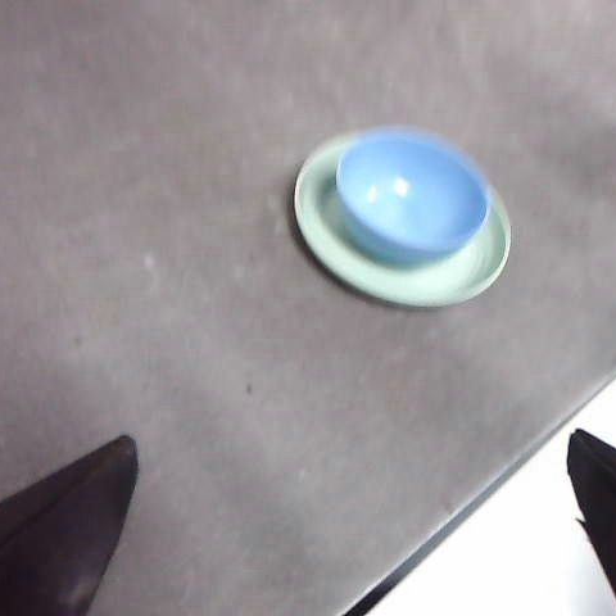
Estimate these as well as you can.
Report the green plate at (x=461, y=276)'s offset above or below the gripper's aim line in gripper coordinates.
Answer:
It's 3.3 inches down.
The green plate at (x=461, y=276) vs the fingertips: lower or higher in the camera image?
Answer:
The green plate at (x=461, y=276) is higher in the camera image.
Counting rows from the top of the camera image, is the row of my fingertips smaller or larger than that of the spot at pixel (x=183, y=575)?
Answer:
The row number is smaller for the fingertips.
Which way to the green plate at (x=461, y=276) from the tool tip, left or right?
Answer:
Confirmed: right.
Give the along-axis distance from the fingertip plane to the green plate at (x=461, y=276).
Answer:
The green plate at (x=461, y=276): 15.5 inches.
